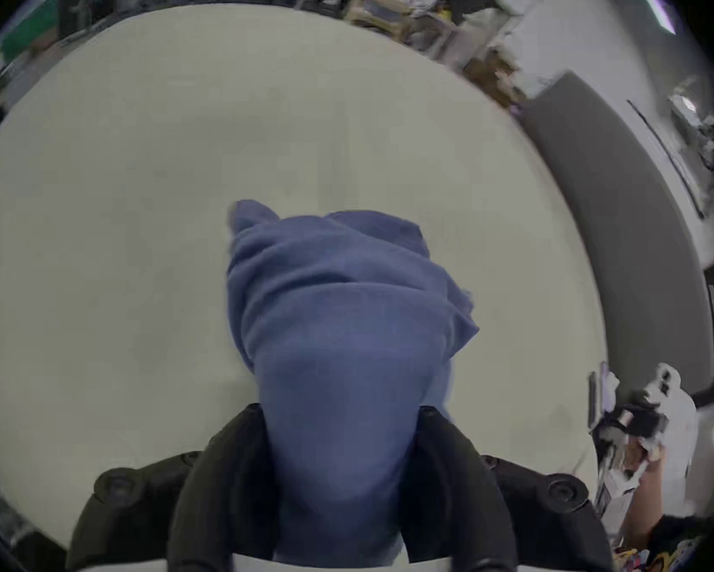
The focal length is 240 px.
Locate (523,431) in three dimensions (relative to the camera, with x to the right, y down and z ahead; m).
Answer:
(0.240, 0.202, 0.252)

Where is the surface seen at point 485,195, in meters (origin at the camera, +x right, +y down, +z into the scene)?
(0.225, -0.159, 0.373)

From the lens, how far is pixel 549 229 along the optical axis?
1.630 ft

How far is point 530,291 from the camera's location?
0.34 metres

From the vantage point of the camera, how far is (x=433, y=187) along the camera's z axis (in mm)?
315

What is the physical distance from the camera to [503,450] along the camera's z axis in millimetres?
231

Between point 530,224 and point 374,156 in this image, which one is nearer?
point 374,156

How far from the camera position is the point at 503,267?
32.5 cm

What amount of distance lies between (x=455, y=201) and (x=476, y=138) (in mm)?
314

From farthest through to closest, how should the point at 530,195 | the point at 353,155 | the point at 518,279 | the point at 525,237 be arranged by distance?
1. the point at 530,195
2. the point at 525,237
3. the point at 518,279
4. the point at 353,155

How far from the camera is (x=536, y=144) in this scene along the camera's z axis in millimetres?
876

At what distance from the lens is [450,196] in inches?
12.71

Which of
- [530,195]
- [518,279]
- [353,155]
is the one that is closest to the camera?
[353,155]

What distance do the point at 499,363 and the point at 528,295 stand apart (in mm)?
148

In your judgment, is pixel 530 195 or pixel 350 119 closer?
pixel 350 119

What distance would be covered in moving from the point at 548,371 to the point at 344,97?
56.4cm

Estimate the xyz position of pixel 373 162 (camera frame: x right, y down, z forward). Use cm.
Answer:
(2.2, -15.8, 28.6)

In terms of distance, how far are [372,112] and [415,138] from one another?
0.08 m

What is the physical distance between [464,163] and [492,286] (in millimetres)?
242

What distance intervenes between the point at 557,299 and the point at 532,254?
4.60 inches

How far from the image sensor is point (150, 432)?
0.12 metres

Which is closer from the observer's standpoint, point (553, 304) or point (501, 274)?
point (501, 274)

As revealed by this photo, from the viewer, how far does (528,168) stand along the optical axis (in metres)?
0.61
